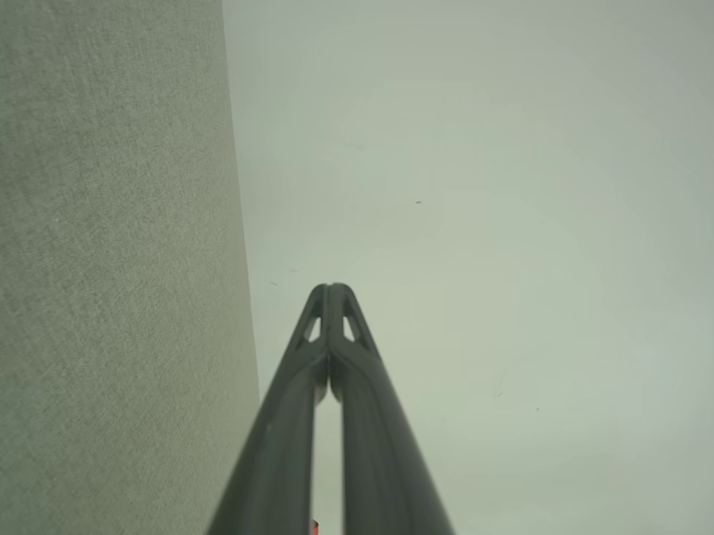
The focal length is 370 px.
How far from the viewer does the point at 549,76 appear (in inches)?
18.79

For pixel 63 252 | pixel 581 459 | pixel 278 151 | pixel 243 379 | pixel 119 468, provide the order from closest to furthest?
1. pixel 63 252
2. pixel 119 468
3. pixel 243 379
4. pixel 278 151
5. pixel 581 459

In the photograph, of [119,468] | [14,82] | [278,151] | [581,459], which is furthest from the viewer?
[581,459]

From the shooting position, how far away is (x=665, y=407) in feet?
2.530

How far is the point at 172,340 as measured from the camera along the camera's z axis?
0.221m

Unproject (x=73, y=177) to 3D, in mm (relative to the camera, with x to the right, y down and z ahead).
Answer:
(-104, -33, 121)

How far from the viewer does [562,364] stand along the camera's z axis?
723 millimetres

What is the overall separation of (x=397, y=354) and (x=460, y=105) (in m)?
0.467

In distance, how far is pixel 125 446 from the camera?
0.176 meters

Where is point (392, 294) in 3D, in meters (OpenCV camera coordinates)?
(0.062, 0.050, 0.667)

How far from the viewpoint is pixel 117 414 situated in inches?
6.57

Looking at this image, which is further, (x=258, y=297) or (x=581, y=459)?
(x=581, y=459)

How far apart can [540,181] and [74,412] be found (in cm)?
59.6

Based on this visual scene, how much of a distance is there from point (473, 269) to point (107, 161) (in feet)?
1.903

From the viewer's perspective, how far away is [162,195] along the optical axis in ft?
0.626

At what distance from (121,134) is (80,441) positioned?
0.133m

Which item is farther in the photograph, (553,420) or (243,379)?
(553,420)

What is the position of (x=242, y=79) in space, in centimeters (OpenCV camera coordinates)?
(-15.8, -26.1, 47.7)

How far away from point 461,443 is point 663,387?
41.2 cm

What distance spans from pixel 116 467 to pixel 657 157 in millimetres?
703

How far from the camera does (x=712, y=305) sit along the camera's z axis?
2.157ft

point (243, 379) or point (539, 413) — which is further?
point (539, 413)

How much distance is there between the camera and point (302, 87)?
19.10 inches
